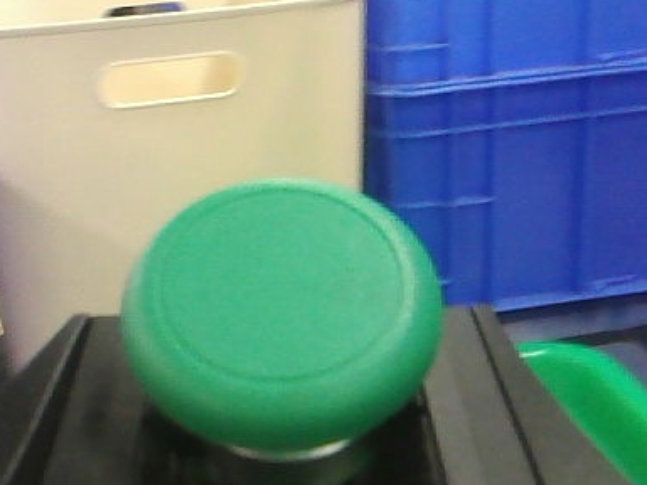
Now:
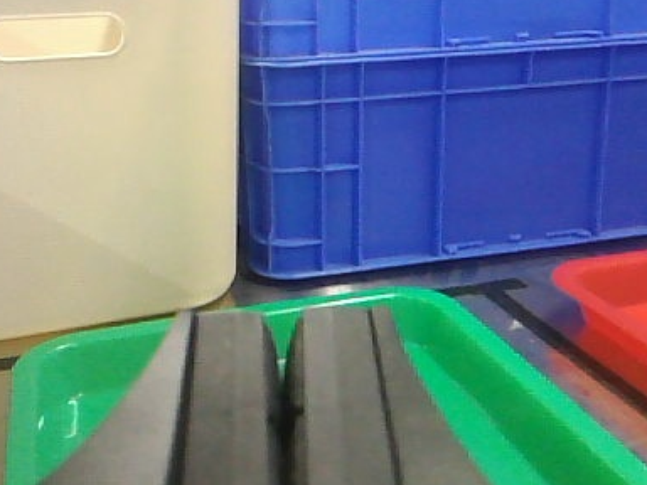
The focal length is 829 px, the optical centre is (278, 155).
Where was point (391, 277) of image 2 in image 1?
[529, 318]
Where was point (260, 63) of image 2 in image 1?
[385, 92]
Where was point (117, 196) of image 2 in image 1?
hidden
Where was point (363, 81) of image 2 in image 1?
[499, 107]
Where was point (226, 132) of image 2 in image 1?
[351, 168]
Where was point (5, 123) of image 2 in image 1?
[121, 171]
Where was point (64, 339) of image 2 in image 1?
hidden
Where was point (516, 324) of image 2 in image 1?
out of view
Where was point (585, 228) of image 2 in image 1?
out of view
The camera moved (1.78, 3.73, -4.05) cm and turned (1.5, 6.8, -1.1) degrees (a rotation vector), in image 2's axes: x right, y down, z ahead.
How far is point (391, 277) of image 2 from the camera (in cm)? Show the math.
Match in image 1: (529, 318)
Lens distortion: small
With the camera's turn undone = (529, 318) rotated by (-1.5, -6.8, 1.1) degrees = (423, 340)
Parallax in y = 340 - 277 = 63 px
Pixels from centre = 340 - 155 = 185 px
Depth = (focal length * move down - pixels from centre * move ahead) / parallax = (829 * 3.73 - 185 * (-4.05)) / 63 = (3092.17 - (-749.25)) / 63 = 3841.42 / 63 = 61.0 cm
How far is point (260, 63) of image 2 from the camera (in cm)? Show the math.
Match in image 1: (385, 92)
Lens distortion: small
With the camera's turn undone = (385, 92) rotated by (-1.5, -6.8, 1.1) degrees = (287, 115)
Parallax in y = 115 - 63 = 52 px
Pixels from centre = 115 - 155 = -40 px
Depth = (focal length * move down - pixels from centre * move ahead) / parallax = (829 * 3.73 - (-40) * (-4.05)) / 52 = (3092.17 - 162) / 52 = 2930.17 / 52 = 56.3 cm
